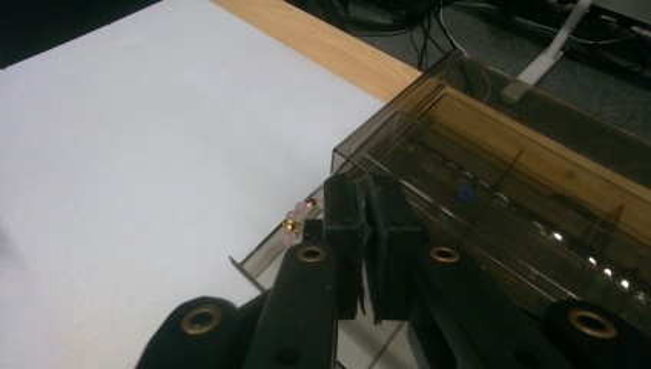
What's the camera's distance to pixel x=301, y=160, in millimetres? Around 313 mm.
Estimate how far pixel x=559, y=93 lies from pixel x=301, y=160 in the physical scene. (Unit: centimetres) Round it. Around 142 cm.
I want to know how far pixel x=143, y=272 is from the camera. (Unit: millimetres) Around 250 mm.
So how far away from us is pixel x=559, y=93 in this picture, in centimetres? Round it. Around 131 cm.
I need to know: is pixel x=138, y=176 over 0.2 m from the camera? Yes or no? Yes.
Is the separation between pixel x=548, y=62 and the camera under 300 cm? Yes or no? Yes.
